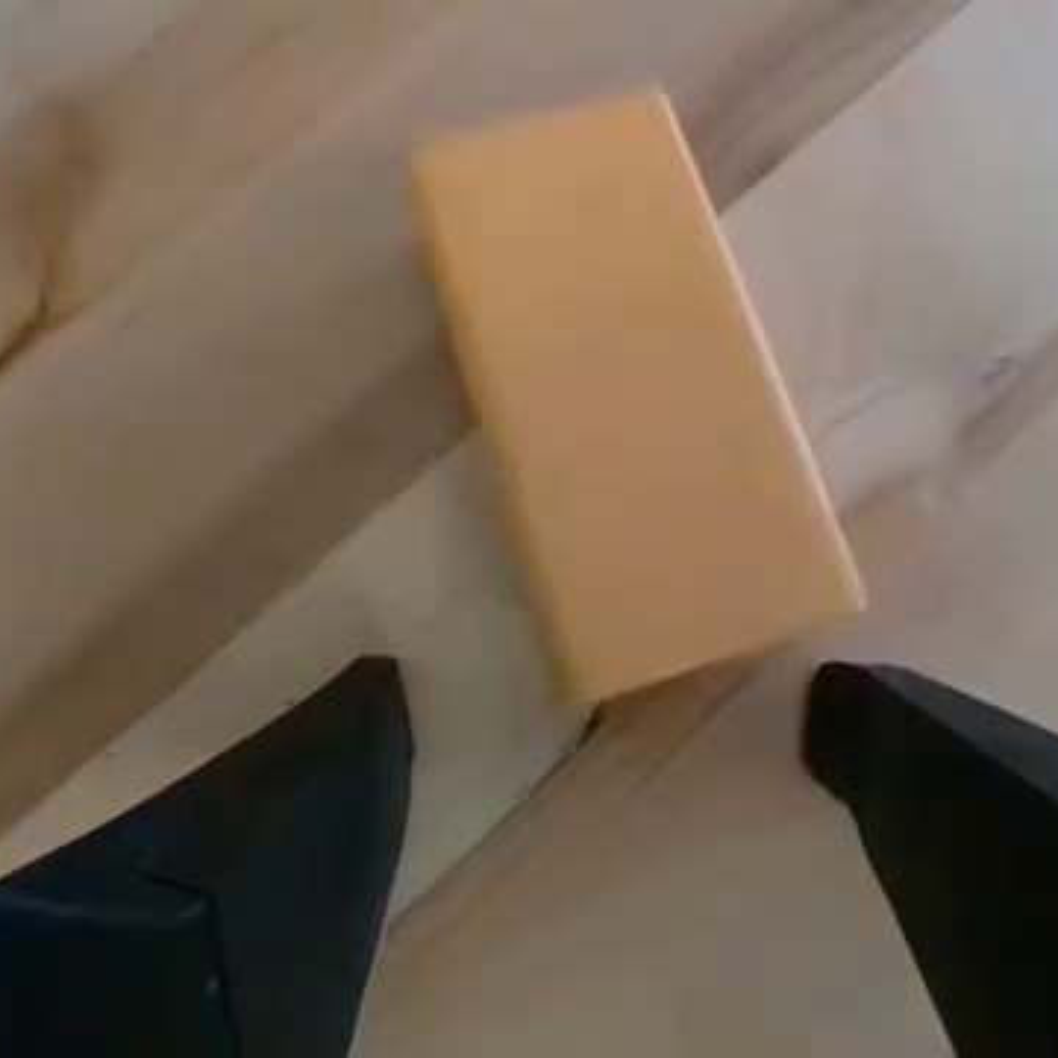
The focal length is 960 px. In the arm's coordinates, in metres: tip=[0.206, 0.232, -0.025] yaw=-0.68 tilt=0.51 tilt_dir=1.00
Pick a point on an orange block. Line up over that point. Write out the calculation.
Orange block: pixel (636, 427)
Where the gripper would land: (638, 694)
Error right in the image ~ 0.000 m
Error up in the image ~ 0.023 m
Image right, in the arm's axes = (cos(yaw), sin(yaw)) = (cos(-0.68), sin(-0.68)) = (0.778, -0.629)
Image up, in the arm's axes = (-sin(yaw), cos(yaw)) = (0.629, 0.778)
Move = error right * image right + error up * image up = 0.000 * (0.778, -0.629) + 0.023 * (0.629, 0.778) = (0.014, 0.018) m
Target = tip + move = (0.206, 0.232) + (0.014, 0.018) = (0.220, 0.250) m
Length of the move = sqrt(0.014**2 + 0.018**2) = 0.023 m
Lined up already (within 0.02 m)? 0.023 >= 0.02, so no
